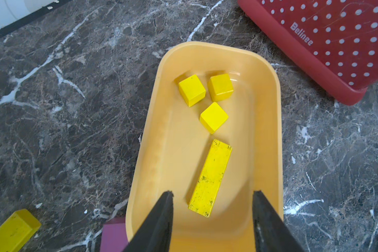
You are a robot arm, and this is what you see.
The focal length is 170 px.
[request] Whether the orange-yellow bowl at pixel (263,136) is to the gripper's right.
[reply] yes
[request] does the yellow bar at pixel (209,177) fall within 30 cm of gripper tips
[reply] yes
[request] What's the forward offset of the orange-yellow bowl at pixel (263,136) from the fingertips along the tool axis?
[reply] 5.5 in
